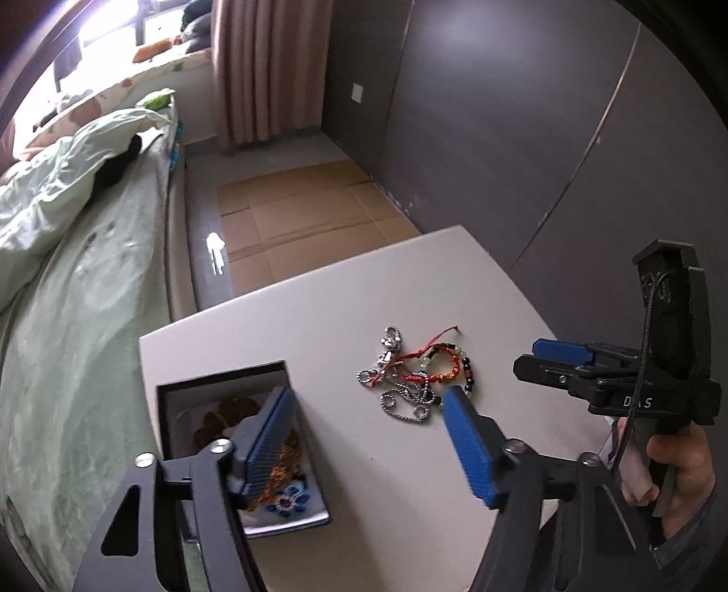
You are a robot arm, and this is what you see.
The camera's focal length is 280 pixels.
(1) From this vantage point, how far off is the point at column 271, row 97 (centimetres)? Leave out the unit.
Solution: 104.5
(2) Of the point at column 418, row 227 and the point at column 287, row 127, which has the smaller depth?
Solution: point at column 418, row 227
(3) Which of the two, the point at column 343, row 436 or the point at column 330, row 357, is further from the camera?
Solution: point at column 330, row 357
